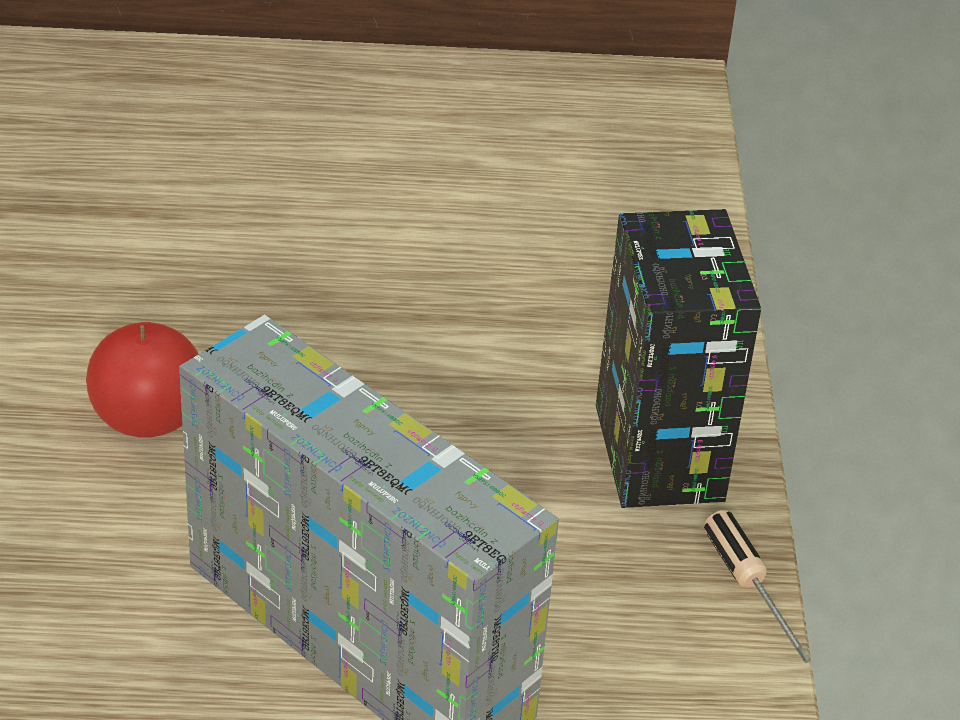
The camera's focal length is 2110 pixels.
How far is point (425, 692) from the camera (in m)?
1.118
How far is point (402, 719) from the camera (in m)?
1.150
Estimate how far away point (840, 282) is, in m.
2.775
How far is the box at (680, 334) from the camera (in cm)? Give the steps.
Real size ≈ 18.3 cm
Edge pixels: (660, 505), (696, 210)
Size in the image = sqrt((696 - 660)^2 + (505 - 210)^2) = 297 px
Distance = focal length * real size / size in the image = 2110 * 18.3 / 297 = 130.0 cm
